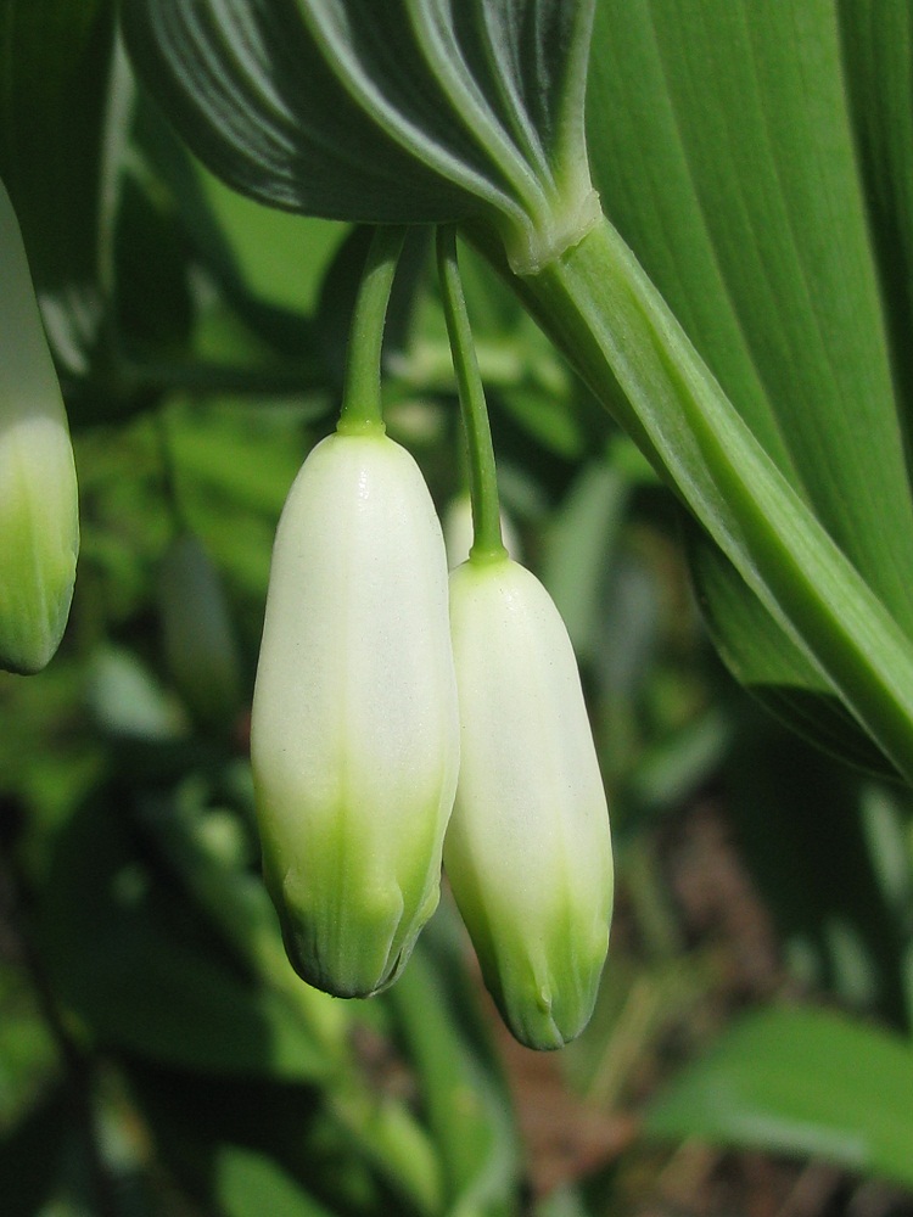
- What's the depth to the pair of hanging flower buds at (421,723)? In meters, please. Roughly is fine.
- The camera is 0.06 meters from the pair of hanging flower buds at (421,723).
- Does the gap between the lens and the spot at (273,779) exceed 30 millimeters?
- Yes
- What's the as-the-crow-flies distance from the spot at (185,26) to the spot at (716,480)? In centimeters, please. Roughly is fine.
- Estimated: 2 centimeters.
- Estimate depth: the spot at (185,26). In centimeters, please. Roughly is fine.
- 6 centimeters or so.
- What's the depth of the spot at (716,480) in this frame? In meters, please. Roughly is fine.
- That's 0.07 meters.
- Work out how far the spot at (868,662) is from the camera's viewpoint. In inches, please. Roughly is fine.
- Its depth is about 3 inches.
